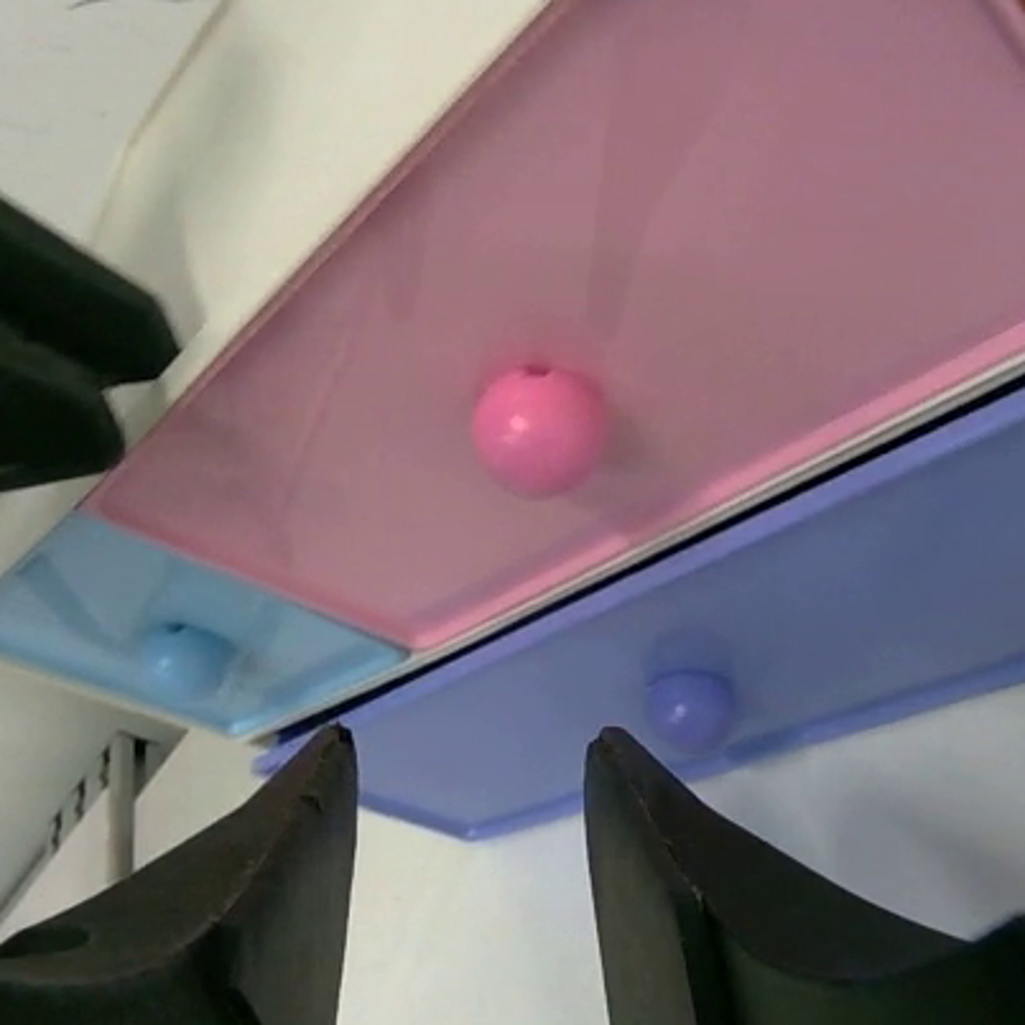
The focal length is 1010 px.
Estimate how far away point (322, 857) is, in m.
0.11
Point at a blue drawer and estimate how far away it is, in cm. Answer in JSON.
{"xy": [100, 610], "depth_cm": 20.6}
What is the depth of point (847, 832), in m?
0.21
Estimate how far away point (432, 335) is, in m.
0.13
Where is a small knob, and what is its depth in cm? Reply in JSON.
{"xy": [541, 414], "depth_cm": 13.7}
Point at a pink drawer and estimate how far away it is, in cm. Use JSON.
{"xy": [758, 215], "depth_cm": 11.5}
